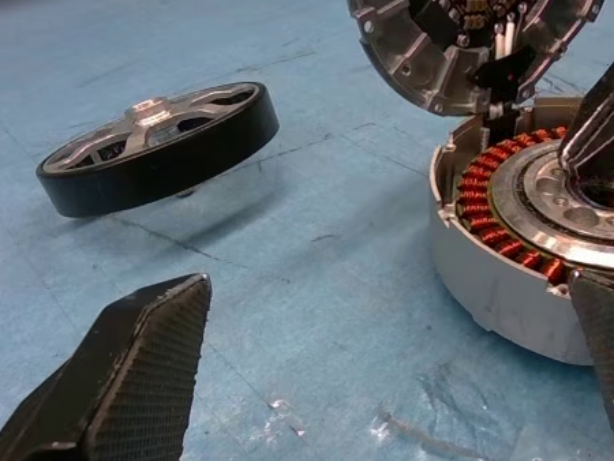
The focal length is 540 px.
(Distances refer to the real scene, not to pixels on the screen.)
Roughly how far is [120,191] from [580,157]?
13.0 centimetres

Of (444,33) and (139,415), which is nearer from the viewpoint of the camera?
(139,415)

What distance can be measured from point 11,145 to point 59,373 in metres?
0.22

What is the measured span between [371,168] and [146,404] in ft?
0.50

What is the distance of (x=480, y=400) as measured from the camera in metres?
0.13

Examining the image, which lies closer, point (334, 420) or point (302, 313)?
point (334, 420)

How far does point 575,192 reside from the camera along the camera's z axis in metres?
0.13

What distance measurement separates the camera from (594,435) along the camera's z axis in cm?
11.6

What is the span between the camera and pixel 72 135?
256 millimetres

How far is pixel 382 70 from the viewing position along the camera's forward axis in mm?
141

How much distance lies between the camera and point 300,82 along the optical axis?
27.9 cm

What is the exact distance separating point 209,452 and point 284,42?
0.844 ft

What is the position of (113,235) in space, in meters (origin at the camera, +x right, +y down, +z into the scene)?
(-0.068, 0.002, 0.193)

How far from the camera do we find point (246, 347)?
0.15m

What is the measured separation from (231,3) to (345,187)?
252 mm

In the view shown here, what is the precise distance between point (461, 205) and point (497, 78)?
0.04 meters

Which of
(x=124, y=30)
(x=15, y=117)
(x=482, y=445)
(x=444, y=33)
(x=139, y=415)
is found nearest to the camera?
(x=139, y=415)

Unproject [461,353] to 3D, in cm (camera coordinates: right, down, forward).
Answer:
(4.1, 3.3, 13.8)

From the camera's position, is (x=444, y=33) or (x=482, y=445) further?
(x=444, y=33)

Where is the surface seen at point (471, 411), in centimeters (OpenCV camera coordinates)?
(3.9, 4.4, 12.5)

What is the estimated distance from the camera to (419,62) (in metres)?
0.15

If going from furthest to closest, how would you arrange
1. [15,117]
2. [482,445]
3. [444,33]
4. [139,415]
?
[15,117] > [444,33] > [482,445] > [139,415]

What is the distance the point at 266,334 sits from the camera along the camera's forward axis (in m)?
0.15
